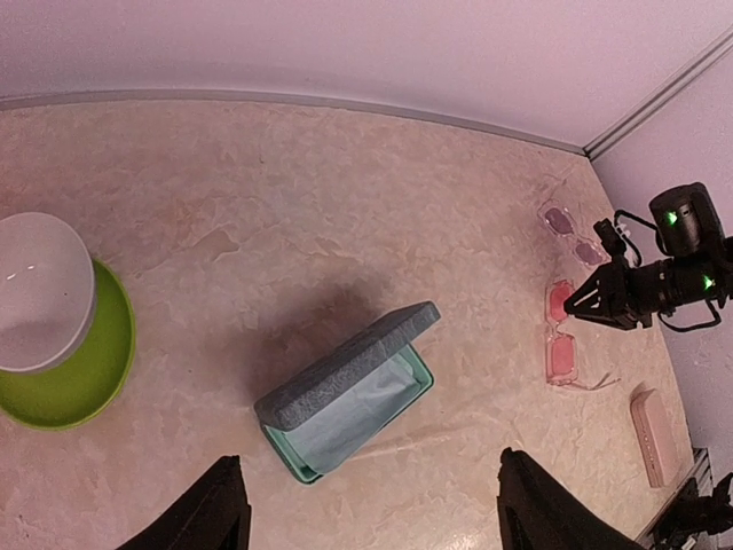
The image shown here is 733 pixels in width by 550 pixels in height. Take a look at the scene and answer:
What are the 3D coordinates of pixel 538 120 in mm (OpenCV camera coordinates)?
(329, -297, 692)

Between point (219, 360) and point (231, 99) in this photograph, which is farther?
point (231, 99)

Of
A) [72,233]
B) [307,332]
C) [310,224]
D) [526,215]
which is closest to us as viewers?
[72,233]

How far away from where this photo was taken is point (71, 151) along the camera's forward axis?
1.068ft

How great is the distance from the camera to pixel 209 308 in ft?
1.096

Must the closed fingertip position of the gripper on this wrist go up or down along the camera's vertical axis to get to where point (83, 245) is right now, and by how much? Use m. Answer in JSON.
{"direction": "up", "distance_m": 0.072}

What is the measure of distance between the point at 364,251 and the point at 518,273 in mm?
226

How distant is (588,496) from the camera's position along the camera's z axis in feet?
1.391

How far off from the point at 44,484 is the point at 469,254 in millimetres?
506

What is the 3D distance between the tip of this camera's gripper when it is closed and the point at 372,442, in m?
0.273

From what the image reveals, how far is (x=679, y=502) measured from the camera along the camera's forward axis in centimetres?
48.6

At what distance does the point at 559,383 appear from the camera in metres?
0.475

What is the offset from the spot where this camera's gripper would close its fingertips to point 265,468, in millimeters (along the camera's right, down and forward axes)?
(-85, 107, 206)

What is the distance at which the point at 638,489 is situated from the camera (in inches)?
18.50

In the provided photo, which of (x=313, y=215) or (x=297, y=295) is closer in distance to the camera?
(x=297, y=295)

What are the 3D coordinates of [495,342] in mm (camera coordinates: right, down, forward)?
(150, 77, 455)

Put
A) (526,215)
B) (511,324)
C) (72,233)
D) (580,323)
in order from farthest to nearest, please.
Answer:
(526,215), (580,323), (511,324), (72,233)

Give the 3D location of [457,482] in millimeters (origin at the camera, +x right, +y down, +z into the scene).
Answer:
(90, 208, 363)

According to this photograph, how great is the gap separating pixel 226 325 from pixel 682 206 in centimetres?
45.4

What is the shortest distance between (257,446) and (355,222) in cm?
25.0

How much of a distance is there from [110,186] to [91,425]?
22.3 centimetres

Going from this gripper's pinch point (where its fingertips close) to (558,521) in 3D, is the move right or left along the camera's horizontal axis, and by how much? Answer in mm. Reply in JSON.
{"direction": "right", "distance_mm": 34}

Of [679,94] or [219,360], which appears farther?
[679,94]

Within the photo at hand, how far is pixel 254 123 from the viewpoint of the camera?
0.435 m

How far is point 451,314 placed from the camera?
0.443 meters

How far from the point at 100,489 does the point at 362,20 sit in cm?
53.0

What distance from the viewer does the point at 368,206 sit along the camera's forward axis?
17.88 inches
